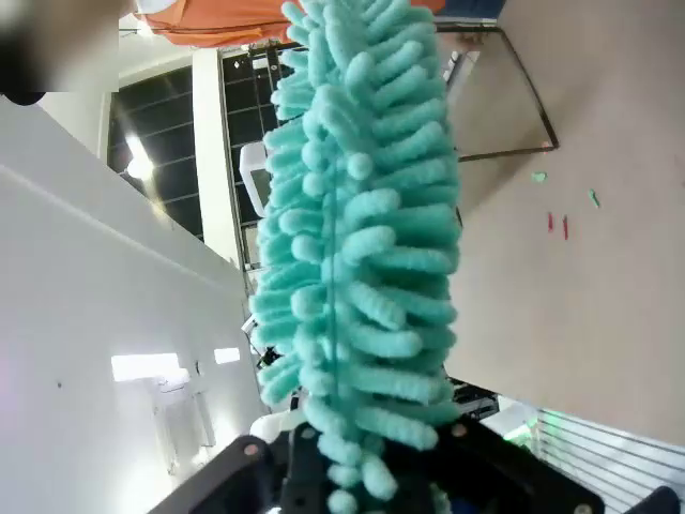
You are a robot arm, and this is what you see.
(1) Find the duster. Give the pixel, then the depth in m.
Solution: (359, 246), 0.10 m
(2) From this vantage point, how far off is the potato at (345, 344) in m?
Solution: No potato visible
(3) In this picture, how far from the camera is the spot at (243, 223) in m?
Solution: Around 5.87 m
